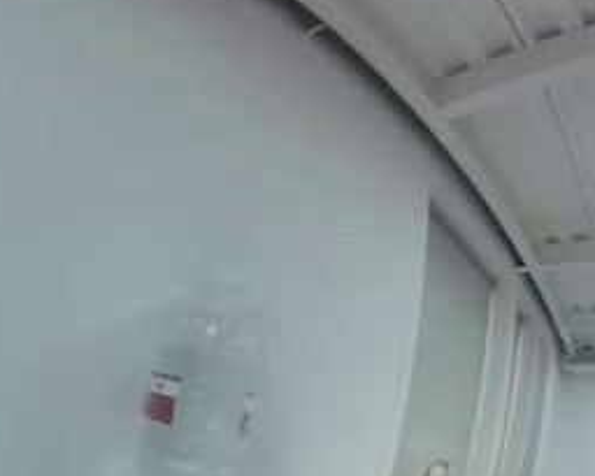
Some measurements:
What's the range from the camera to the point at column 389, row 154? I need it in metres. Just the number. 1.88
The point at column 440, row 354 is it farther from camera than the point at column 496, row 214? no
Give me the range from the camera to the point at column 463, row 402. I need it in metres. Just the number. 2.47
